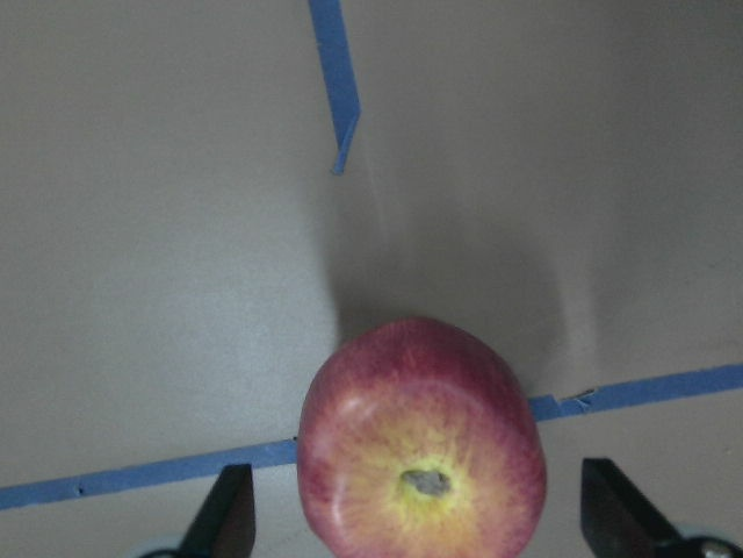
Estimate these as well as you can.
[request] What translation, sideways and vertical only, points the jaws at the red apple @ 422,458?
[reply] right 0.0 in, then up 0.5 in
